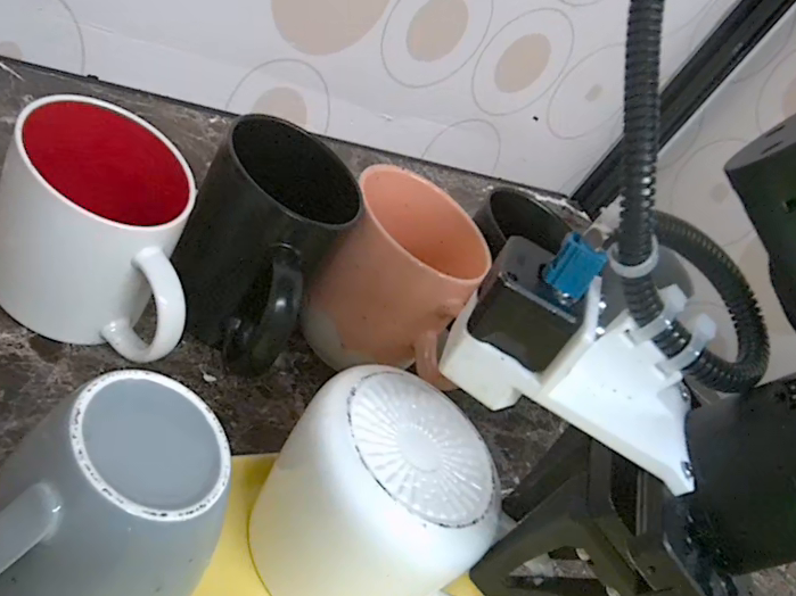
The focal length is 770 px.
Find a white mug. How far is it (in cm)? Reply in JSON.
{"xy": [375, 520], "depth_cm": 29.7}
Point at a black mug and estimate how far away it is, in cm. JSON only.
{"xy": [277, 212], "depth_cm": 36.9}
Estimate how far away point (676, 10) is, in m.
0.74
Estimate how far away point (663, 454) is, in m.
0.26
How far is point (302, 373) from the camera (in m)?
0.46
